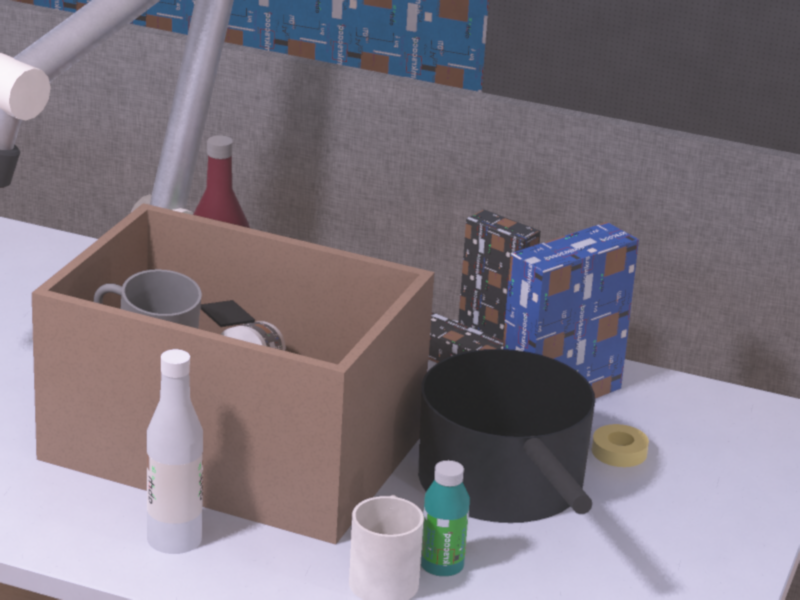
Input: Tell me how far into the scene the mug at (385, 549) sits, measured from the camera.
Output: 2.3 meters.
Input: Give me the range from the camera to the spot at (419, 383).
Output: 2.5 meters.
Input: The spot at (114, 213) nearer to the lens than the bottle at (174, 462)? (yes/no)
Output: No.
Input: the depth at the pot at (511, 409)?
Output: 2.6 meters.
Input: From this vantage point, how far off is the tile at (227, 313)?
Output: 2.5 meters.
